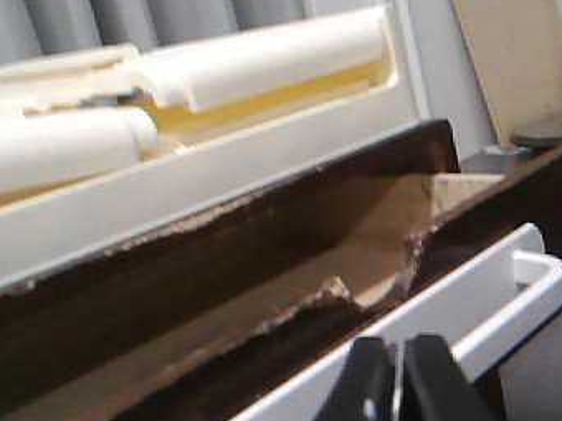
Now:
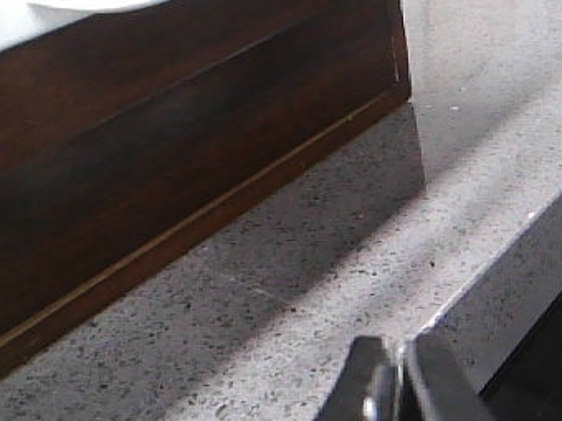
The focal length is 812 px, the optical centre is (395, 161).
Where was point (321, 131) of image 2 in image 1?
out of view
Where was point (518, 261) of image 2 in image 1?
out of view
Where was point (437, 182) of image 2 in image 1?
out of view
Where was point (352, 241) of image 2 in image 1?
out of view
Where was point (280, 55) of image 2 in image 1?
hidden
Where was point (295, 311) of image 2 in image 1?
out of view
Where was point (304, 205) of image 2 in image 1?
out of view
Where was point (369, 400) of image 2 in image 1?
on the gripper
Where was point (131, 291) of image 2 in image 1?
out of view
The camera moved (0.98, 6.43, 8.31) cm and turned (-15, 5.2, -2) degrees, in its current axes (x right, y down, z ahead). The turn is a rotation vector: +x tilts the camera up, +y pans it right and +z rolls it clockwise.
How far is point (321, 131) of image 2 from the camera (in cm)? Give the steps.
Match in image 1: out of view, so can't triangulate
Depth by eye ≈ 41.3 cm
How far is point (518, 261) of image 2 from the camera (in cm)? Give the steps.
Match in image 1: out of view, so can't triangulate
Depth by eye ≈ 34.4 cm
